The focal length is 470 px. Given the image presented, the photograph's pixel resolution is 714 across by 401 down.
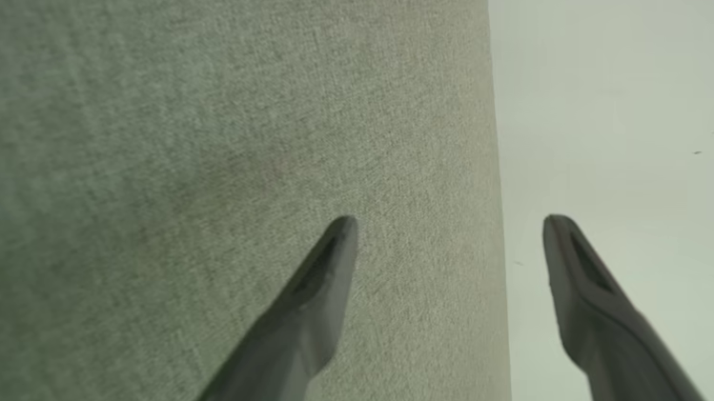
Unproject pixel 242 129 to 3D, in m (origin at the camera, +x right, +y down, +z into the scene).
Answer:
(-0.028, -0.018, 0.124)

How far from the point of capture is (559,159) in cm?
59.1

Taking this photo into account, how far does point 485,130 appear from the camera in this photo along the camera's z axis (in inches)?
12.81

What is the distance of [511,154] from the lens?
61.6cm

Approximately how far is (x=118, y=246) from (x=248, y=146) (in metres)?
0.04

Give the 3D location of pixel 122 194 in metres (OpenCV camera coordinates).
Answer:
(-0.047, -0.001, 0.103)

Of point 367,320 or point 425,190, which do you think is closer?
point 367,320

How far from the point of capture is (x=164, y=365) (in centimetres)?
11.5

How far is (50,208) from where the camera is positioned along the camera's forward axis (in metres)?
0.09

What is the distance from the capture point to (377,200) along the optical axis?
0.18m

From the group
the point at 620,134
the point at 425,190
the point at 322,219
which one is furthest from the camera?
the point at 620,134

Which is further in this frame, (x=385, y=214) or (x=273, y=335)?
(x=385, y=214)

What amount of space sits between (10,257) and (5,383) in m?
0.02

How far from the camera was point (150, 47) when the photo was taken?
0.10m

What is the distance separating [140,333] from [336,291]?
48mm

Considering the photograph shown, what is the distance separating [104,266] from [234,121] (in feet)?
0.14

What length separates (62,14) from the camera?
3.56 inches

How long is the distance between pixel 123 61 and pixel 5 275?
44 millimetres

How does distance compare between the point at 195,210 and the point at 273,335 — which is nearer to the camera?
the point at 273,335

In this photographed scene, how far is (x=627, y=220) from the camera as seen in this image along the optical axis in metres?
0.58

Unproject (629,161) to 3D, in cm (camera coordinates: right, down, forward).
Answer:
(34.9, -5.0, 55.3)

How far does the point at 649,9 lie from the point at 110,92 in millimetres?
576

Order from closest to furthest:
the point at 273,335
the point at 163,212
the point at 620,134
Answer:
the point at 273,335 → the point at 163,212 → the point at 620,134
